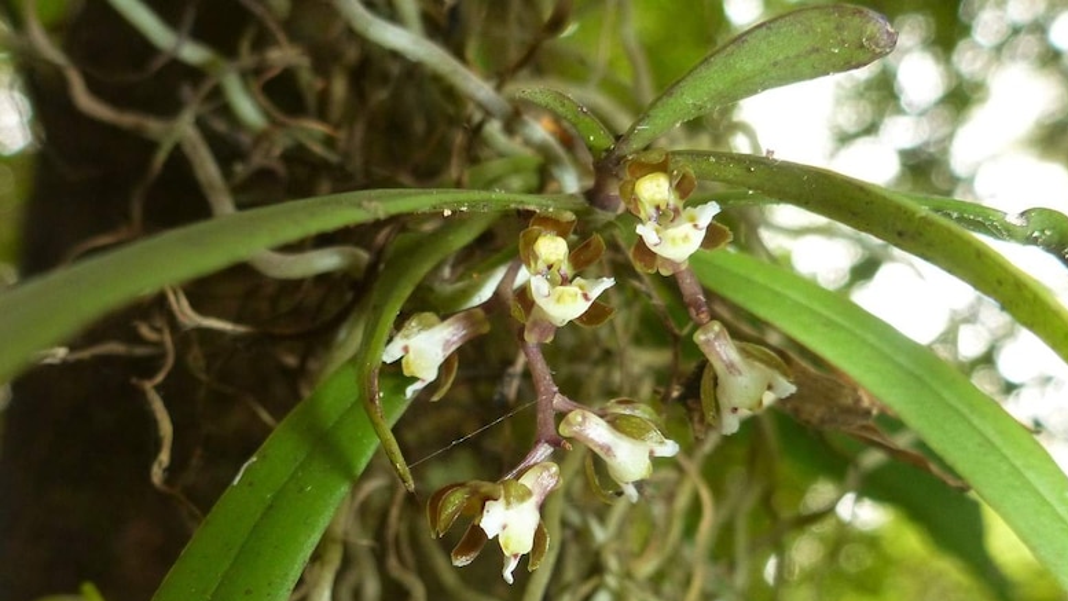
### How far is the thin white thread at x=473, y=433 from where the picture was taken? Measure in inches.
It's 5.8 inches away.

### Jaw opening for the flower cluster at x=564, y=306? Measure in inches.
Close to 1.8 inches.

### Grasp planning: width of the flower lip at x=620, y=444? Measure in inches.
Something like 0.3 inches.

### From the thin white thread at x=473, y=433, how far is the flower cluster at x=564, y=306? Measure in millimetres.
Approximately 36 millimetres.

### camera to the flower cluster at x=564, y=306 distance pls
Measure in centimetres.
It's 11.6 centimetres away.

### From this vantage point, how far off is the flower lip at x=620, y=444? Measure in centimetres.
Around 12.2 centimetres.

